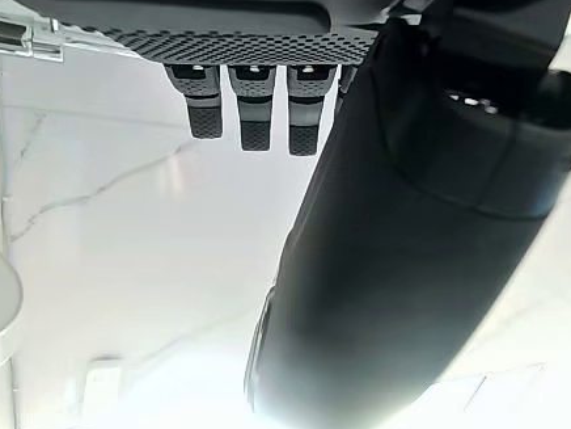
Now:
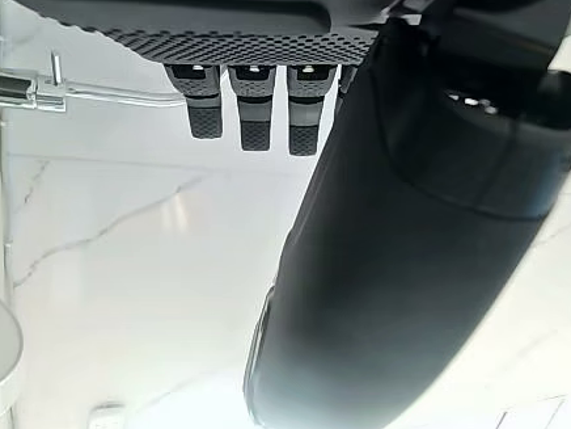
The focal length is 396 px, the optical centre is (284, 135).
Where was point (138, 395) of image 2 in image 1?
[134, 348]
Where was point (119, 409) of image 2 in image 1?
[116, 362]
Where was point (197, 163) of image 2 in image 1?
hidden
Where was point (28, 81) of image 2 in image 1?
[23, 27]
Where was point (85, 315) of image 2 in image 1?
[83, 270]
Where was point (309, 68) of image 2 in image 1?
on the gripper
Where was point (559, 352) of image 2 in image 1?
[545, 321]
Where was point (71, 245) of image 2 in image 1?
[69, 202]
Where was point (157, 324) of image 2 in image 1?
[154, 281]
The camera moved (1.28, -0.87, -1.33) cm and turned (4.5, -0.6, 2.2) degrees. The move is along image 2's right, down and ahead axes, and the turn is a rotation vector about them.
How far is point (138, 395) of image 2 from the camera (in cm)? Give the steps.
Match in image 1: (134, 348)
Lens distortion: small
Corrected for the turn = (134, 348) rotated by (-4.5, 0.6, -2.2) degrees = (141, 395)
Parallax in x = 141 - 138 = 3 px, too small to triangulate
Estimated depth ≈ 87.9 cm
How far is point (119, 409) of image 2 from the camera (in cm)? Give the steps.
Match in image 1: (116, 362)
Lens distortion: small
Corrected for the turn = (116, 362) rotated by (-4.5, 0.6, -2.2) degrees = (122, 411)
Parallax in x = 122 - 119 = 3 px, too small to triangulate
Estimated depth ≈ 87.7 cm
